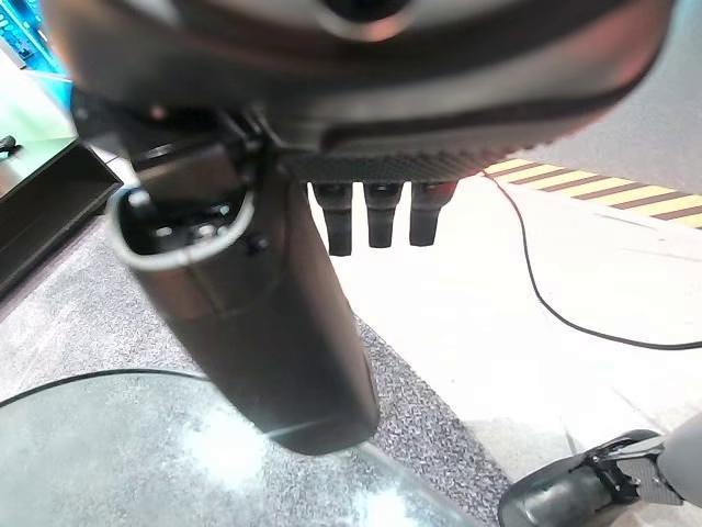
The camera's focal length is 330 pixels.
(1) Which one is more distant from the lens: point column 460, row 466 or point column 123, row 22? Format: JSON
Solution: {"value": "point column 460, row 466"}
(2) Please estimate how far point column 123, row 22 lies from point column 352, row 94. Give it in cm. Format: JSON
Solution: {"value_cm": 4.4}
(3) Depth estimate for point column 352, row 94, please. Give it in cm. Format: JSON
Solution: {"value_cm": 6.3}
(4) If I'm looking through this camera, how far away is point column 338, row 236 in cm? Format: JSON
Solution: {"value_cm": 17.7}
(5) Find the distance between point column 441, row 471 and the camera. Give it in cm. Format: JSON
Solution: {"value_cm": 44.5}
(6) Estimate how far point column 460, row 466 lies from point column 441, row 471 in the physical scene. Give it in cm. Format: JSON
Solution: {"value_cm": 2.6}
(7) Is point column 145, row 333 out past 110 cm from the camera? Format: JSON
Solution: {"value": false}
